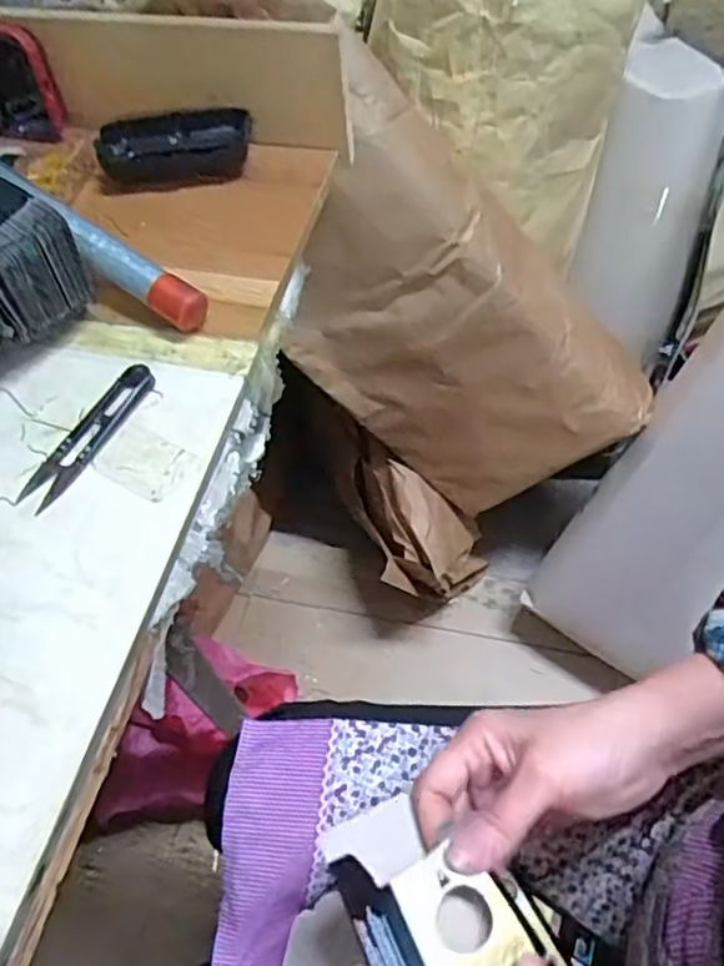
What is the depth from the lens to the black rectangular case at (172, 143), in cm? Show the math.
Edge pixels: (95, 154), (251, 137)
Physical span across the view ≈ 11.5 cm
Span in the image = √((251 - 95)² + (154 - 137)²) = 157 px
Focal length ≈ 740 px
Depth = focal length × physical span / span in the image = 740 × 11.5 / 157 = 54.2 cm
